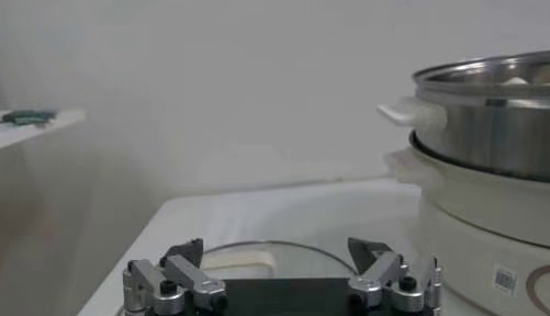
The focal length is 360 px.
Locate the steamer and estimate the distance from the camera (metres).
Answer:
(518, 131), 0.272 metres

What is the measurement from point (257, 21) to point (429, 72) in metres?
0.325

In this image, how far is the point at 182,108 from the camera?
2.253 feet

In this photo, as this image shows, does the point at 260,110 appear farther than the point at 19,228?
No

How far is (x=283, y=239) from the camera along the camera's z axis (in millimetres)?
529

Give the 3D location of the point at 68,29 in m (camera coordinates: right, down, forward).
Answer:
(-0.383, -0.239, 0.647)

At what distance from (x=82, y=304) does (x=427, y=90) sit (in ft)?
2.865

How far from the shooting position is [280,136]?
69.9cm

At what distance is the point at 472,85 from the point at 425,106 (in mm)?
48

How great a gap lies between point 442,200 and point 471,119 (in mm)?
88

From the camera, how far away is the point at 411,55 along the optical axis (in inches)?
25.53

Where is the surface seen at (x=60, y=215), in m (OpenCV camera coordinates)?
(-0.468, 0.126, 0.761)

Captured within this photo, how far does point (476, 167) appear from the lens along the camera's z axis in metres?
0.306

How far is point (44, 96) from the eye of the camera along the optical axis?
685mm

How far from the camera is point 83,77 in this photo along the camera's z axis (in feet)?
2.207

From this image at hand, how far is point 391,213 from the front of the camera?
0.574m

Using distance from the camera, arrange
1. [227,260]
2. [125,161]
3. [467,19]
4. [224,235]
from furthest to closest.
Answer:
[125,161]
[467,19]
[224,235]
[227,260]

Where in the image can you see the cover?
[267, 249]

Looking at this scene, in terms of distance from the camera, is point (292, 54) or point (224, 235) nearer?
point (224, 235)
